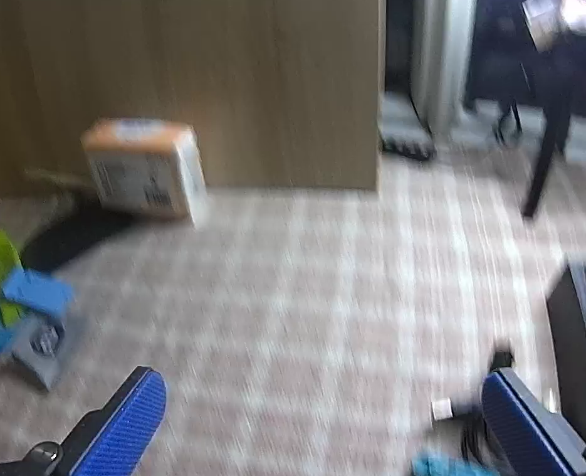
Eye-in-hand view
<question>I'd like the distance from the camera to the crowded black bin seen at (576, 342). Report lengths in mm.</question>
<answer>Somewhere near 171 millimeters.</answer>
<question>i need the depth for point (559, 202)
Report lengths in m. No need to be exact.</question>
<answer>Its depth is about 0.28 meters.</answer>
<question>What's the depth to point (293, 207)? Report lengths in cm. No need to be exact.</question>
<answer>Maybe 30 centimeters.</answer>
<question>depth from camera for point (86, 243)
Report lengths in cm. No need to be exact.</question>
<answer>Close to 30 centimeters.</answer>
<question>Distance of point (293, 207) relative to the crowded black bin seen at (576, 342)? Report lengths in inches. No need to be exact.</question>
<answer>Somewhere around 9 inches.</answer>
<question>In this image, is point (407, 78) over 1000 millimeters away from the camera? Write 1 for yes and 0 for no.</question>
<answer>0</answer>
